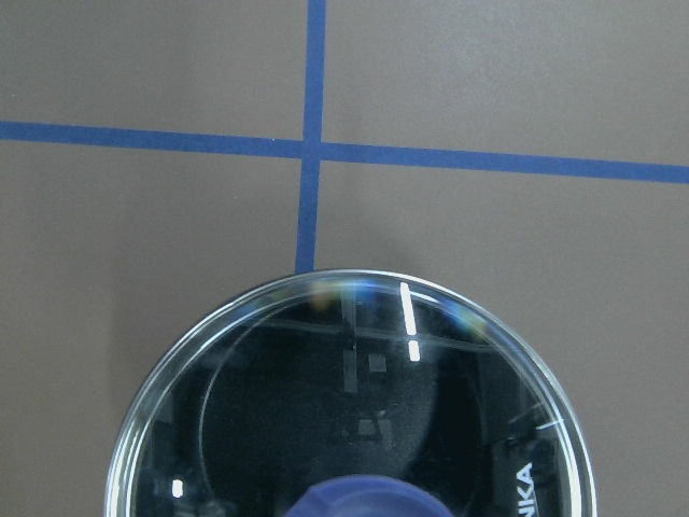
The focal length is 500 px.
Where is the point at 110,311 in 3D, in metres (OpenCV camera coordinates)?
(-0.125, 0.027, 0.268)

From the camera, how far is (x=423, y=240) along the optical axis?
0.27 meters

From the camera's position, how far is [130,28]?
0.27 m

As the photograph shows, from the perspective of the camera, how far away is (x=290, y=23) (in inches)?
10.88

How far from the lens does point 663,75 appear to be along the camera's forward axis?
28.2 cm

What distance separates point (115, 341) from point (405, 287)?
15.8 centimetres

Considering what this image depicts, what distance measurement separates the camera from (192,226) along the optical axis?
271mm

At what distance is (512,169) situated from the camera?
0.909 ft

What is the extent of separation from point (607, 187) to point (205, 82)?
9.07 inches

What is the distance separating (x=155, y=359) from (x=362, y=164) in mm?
153

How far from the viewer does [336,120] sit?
0.28 metres

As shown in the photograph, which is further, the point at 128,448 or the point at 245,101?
the point at 245,101

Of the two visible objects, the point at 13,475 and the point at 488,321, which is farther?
the point at 13,475

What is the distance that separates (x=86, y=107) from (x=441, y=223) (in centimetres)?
20.4

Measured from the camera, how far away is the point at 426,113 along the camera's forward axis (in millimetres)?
277

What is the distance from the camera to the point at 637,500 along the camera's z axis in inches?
10.72

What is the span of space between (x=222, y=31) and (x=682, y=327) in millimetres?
303

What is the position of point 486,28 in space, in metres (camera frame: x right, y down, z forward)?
(0.079, -0.130, 0.279)

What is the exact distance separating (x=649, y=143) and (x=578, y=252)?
7.4 cm

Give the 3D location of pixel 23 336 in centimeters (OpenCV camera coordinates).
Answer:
(-17.1, 4.1, 26.6)
